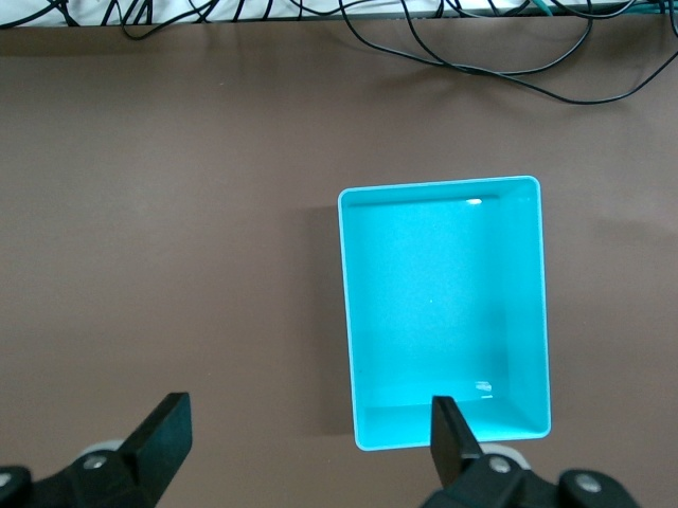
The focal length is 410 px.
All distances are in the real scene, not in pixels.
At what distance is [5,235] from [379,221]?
0.544 meters

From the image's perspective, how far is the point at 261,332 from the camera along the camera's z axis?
0.595 meters

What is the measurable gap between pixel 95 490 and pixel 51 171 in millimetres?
639

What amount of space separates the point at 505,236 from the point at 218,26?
0.506 meters

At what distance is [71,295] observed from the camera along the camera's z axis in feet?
1.950

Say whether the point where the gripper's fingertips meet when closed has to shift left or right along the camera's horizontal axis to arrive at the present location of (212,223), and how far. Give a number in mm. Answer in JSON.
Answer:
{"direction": "left", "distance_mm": 175}

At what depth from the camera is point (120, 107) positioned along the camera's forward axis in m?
0.586

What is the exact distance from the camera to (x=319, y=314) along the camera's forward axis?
0.593 m

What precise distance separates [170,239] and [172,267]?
40 millimetres

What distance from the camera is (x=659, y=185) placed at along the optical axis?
0.585m

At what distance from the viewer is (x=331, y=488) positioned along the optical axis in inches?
23.66

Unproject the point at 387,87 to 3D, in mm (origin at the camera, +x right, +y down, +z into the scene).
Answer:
(65, -241, 583)

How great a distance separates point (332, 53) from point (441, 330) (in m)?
0.428

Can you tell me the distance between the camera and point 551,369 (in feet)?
1.947

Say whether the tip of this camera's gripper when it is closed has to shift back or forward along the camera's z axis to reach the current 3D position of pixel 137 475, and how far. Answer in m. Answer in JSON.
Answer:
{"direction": "back", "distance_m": 0.052}

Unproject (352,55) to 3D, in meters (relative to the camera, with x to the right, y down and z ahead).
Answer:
(0.015, -0.286, 0.582)

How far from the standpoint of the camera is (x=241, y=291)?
0.593 metres

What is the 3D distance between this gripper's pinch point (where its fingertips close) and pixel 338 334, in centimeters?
43.3

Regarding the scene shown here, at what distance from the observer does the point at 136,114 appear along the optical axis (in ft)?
1.924

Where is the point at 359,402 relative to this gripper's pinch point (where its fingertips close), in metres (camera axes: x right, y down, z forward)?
(0.035, 0.135, 0.379)

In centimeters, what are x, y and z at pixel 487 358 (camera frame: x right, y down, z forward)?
(21.2, 14.9, 59.3)

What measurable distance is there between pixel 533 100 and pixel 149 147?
0.555 metres
